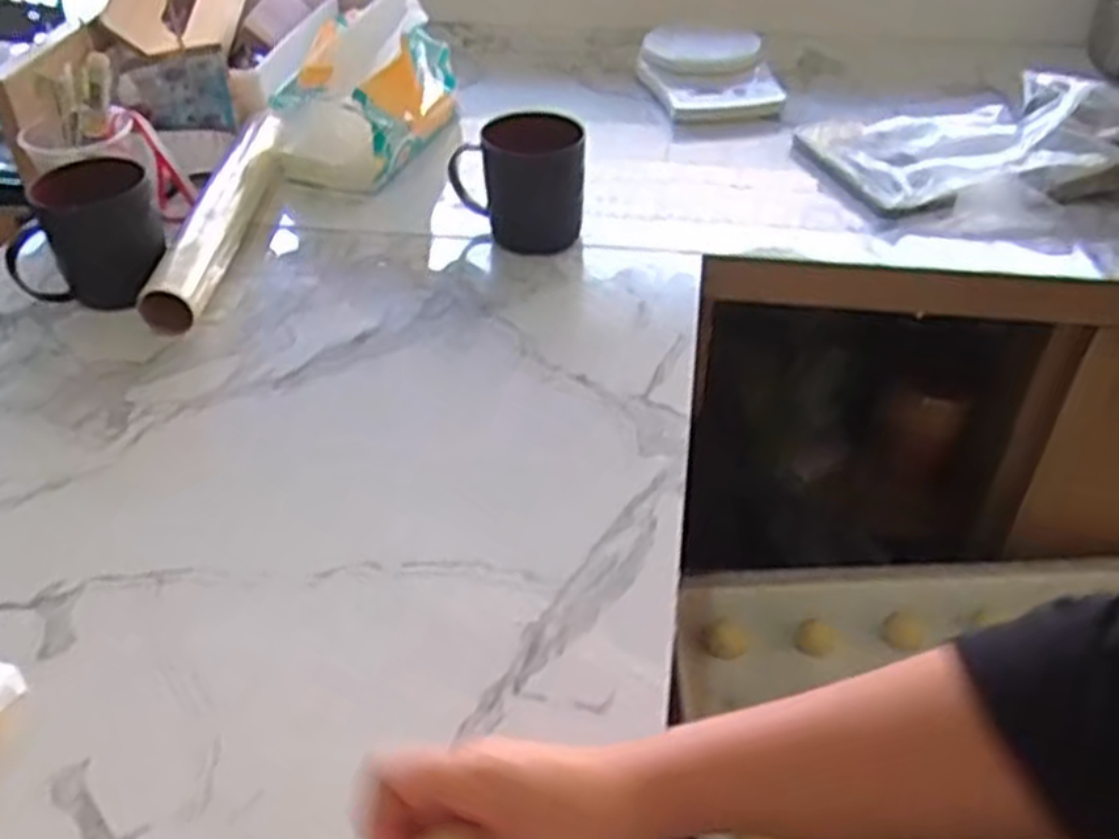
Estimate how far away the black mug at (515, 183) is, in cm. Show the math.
Edges: (519, 112), (519, 254)
True size ≈ 11.8 cm
Apparent size = 254 - 112 = 142 px
Focal length ≈ 970 px
Distance from the camera = focal length · true size / apparent size = 970 · 11.8 / 142 = 80.6 cm
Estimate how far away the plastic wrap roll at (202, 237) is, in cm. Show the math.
Edges: (281, 119), (153, 330)
True size ≈ 21.4 cm
Apparent size = √((281 - 153)² + (330 - 119)²) = 247 px
Distance from the camera = focal length · true size / apparent size = 970 · 21.4 / 247 = 84.0 cm
